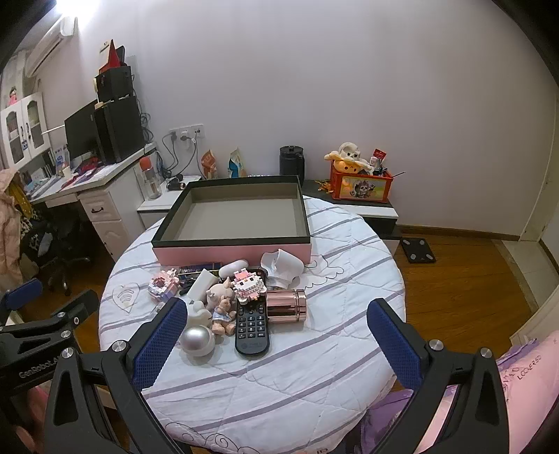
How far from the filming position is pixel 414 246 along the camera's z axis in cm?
137.1

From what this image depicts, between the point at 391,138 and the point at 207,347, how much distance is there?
1374 millimetres

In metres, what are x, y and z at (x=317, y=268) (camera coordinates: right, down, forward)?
(0.070, 0.049, 0.359)

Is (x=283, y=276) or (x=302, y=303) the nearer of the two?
(x=302, y=303)

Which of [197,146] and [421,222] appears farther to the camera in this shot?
[421,222]

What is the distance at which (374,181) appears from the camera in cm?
102.5

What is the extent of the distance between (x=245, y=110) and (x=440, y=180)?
1.408m

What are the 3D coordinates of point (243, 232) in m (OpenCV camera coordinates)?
(-0.065, -0.016, 0.437)

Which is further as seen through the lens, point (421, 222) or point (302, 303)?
point (421, 222)

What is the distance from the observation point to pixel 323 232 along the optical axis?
430 mm

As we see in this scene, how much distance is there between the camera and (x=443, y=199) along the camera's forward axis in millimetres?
1272

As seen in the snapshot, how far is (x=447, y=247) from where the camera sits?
4.506 feet

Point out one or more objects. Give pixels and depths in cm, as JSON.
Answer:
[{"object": "pink brick donut", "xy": [162, 285], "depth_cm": 31.4}, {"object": "black remote", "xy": [252, 323], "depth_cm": 27.4}, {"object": "silver ball", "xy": [197, 341], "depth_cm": 23.5}, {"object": "round table", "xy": [314, 367], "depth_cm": 23.3}, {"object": "rose-gold jar", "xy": [287, 306], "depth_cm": 26.8}, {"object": "empty pink box", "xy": [231, 252], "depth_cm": 35.1}]

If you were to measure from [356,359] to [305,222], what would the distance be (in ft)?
0.785

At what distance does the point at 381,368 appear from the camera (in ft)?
0.718

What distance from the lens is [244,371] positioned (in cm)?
23.1

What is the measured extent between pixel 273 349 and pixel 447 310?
131.1 centimetres

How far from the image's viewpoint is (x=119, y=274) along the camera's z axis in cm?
34.9
